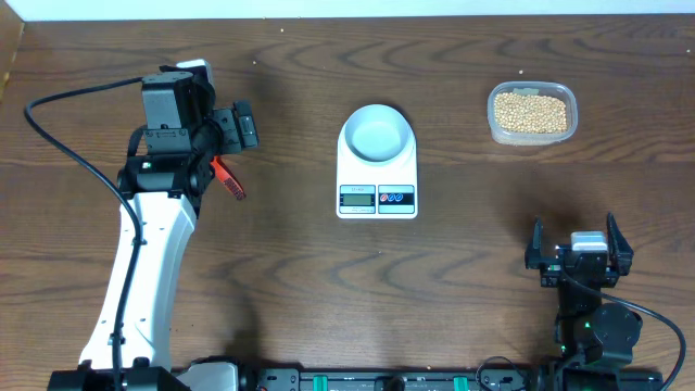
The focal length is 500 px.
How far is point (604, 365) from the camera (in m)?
0.609
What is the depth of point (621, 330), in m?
0.582
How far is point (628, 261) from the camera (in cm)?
68.9
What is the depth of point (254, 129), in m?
0.708
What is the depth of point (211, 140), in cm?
64.1
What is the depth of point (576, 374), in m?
0.643
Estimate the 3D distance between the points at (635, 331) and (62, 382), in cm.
59.6
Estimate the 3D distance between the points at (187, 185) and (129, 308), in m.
0.143
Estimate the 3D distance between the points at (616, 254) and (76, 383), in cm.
66.9
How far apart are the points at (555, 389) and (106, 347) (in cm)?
53.0
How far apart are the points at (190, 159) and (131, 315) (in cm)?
18.0
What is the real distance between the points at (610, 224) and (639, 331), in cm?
18.4
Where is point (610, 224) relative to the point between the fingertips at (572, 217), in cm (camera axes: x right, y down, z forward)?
3.8, 0.8, -3.7
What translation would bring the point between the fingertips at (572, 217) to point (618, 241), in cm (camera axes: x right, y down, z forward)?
3.5, 3.1, -6.2
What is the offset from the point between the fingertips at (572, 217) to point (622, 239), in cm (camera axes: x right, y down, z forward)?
4.2, 2.8, -6.2
